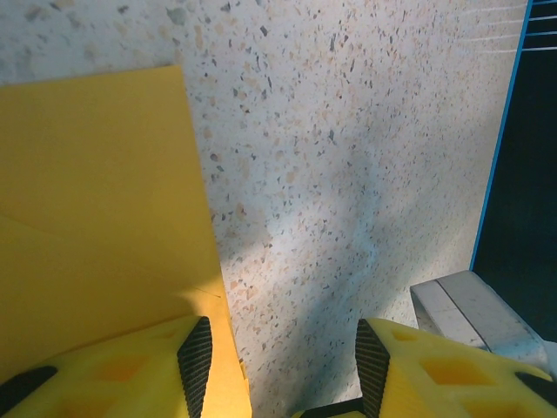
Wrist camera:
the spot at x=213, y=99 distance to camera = 3.3 inches
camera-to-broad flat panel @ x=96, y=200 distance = 2.6 inches
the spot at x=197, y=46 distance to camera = 3.1 inches
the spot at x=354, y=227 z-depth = 6.4 inches
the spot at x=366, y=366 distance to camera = 3.3 inches
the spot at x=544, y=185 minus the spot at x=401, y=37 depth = 12.8 inches
